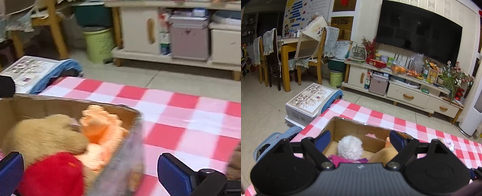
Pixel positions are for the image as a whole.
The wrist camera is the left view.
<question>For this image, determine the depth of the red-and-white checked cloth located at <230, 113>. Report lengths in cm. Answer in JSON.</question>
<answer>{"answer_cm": 40.3}</answer>
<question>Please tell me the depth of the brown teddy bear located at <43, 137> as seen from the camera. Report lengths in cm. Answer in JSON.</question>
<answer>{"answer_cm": 20.9}</answer>
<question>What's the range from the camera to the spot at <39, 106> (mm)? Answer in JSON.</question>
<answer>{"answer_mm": 339}</answer>
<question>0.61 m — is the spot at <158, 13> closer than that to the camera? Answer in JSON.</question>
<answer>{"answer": false}</answer>
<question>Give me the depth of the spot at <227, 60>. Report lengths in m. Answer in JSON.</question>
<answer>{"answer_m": 1.211}</answer>
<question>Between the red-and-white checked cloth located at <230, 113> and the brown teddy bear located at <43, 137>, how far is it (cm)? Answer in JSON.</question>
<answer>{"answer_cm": 30.9}</answer>
